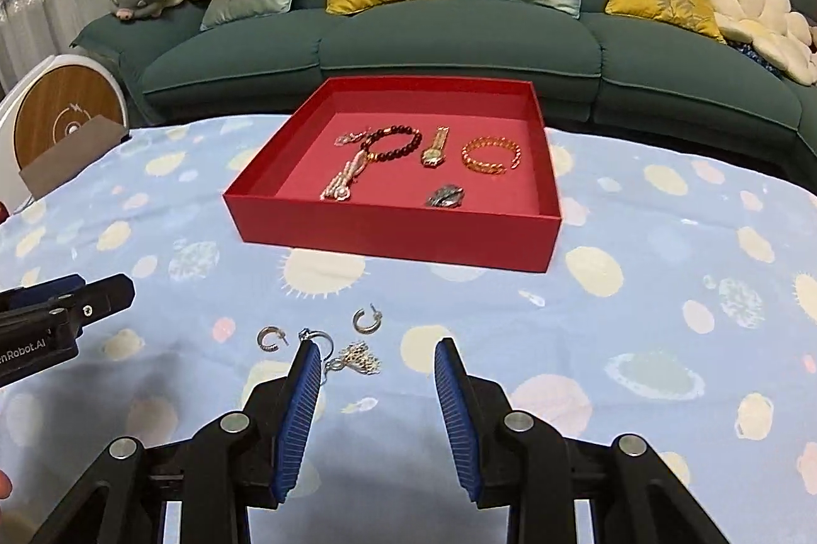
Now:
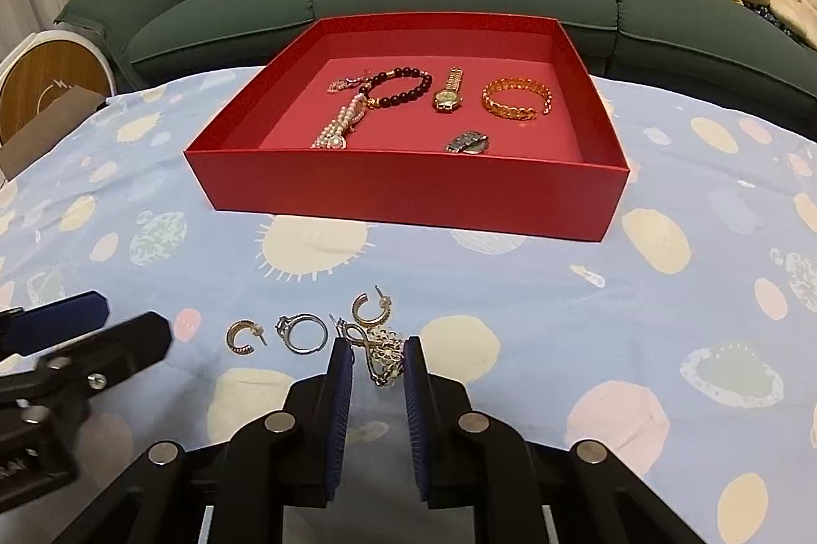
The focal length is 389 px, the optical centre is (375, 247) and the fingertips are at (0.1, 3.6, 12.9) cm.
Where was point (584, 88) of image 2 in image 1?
[544, 148]
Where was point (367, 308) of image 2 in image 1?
[364, 320]
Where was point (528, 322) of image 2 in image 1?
[482, 330]
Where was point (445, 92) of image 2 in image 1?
[432, 150]
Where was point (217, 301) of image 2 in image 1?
[248, 312]
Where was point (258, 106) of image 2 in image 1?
[279, 157]
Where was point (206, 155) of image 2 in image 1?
[239, 199]
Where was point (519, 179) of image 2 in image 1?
[481, 226]
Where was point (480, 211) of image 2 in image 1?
[451, 250]
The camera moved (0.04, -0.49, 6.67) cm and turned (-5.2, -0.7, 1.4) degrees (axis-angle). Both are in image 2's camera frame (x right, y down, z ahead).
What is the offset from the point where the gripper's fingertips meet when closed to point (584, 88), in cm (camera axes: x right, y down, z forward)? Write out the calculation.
Match in image 1: (544, 148)
Lens distortion: too large to triangulate
Depth by eye ≈ 21.6 cm
Right of the camera ≈ 13.9 cm
Down from the camera ≈ -10.6 cm
From the fingertips = (right, down, depth) - fingertips = (13.9, -10.6, 21.6) - (0.1, 3.6, 12.9) = (13.8, -14.2, 8.7) cm
If I closed now, would that point be between the fingertips? no
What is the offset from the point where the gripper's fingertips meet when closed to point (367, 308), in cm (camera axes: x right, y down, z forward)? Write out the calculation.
Match in image 1: (364, 320)
Lens distortion: small
Corrected for the turn = (364, 320) rotated by (5.2, 0.7, -1.4) degrees = (370, 284)
Parallax in y = 284 - 308 = -24 px
Pixels from centre = 284 - 247 = 37 px
Depth = (focal length * move down - pixels from centre * move ahead) / parallax = (389 * (-0.49) - 37 * 6.67) / (-24) = (-190.61 - 246.79) / (-24) = -437.4 / (-24) = 18.2 cm
Right of the camera = (x - centre x) * depth / focal length = (367 - 375) * 18.2 / 389 = -0.4 cm
Down from the camera = (y - centre y) * depth / focal length = (308 - 247) * 18.2 / 389 = 2.9 cm
From the fingertips = (right, down, depth) - fingertips = (-0.4, 2.9, 18.2) - (0.1, 3.6, 12.9) = (-0.5, -0.7, 5.3) cm
If I closed now, would that point be between the fingertips? no
